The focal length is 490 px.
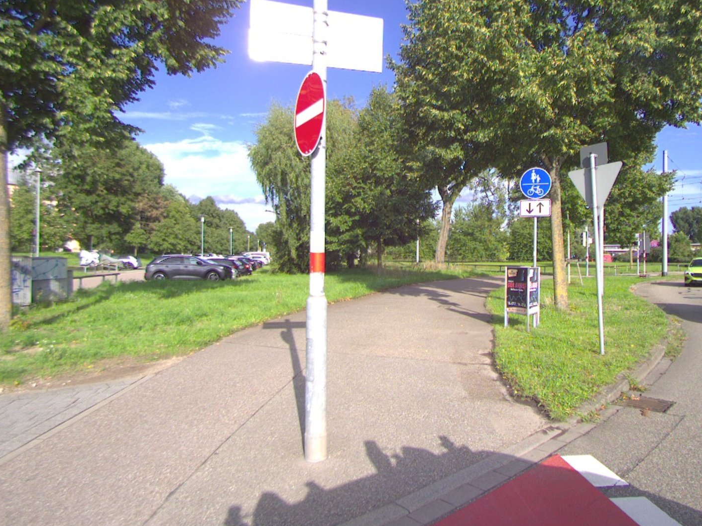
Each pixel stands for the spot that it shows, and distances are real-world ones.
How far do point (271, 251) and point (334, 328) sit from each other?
25.3 m

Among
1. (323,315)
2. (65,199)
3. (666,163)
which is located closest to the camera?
(323,315)

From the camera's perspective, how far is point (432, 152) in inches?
416

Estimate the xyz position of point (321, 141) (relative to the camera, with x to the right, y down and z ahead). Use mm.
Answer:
(-208, -823, 3476)

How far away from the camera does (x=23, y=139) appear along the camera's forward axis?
29.5ft

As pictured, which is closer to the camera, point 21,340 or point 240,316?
point 21,340

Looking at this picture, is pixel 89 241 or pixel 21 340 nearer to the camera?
pixel 21 340

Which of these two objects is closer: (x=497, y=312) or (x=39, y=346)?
(x=39, y=346)

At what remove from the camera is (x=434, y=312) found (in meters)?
12.0

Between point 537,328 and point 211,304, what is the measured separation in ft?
23.8

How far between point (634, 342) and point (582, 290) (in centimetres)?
1051

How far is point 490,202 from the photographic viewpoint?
1378 inches

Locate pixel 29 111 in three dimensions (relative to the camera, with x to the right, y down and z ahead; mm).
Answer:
(-5525, -2522, 8781)

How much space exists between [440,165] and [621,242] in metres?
44.0

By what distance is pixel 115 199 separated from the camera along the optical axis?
66707 millimetres

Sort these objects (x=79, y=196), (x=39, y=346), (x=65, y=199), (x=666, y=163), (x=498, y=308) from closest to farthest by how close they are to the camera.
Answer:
(x=39, y=346) → (x=498, y=308) → (x=666, y=163) → (x=79, y=196) → (x=65, y=199)

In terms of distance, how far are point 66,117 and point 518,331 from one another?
8.14 metres

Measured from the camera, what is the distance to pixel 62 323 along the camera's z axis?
994 centimetres

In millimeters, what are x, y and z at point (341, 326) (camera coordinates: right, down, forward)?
(-169, 1197, 9761)

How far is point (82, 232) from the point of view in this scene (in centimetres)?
6657

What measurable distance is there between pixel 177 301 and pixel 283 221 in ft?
59.7

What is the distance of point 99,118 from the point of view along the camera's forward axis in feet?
25.3

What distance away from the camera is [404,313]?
11562 mm
